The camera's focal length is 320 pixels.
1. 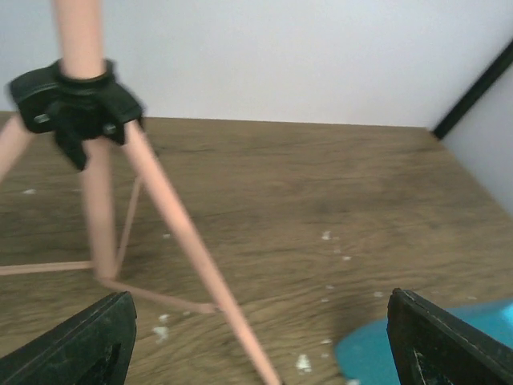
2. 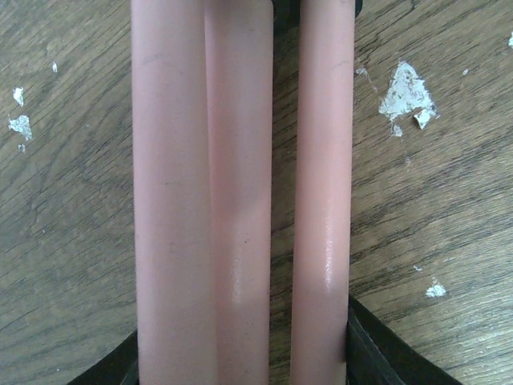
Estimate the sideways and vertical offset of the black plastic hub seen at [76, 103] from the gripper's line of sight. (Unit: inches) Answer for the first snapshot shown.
left 4 and up 2

